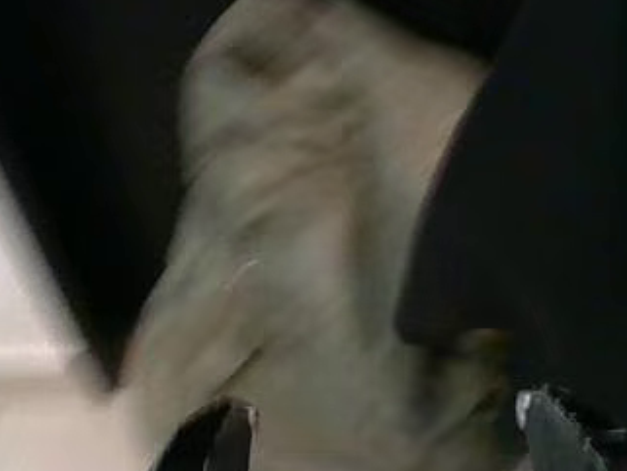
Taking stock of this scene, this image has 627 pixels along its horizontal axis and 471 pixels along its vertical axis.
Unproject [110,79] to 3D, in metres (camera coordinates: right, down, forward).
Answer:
(-0.204, -0.155, 0.833)

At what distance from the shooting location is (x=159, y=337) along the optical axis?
84.1 cm

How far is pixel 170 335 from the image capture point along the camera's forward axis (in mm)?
824

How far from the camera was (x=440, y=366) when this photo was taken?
657 millimetres

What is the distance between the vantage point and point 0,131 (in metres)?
0.81

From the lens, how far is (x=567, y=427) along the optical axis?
9.4 centimetres

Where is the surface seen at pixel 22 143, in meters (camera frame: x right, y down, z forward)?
(-0.293, -0.091, 0.831)

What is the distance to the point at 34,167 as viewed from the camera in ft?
2.78

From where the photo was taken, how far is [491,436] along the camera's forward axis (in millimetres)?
670

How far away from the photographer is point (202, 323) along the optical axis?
77.7 centimetres

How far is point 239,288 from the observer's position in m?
0.73
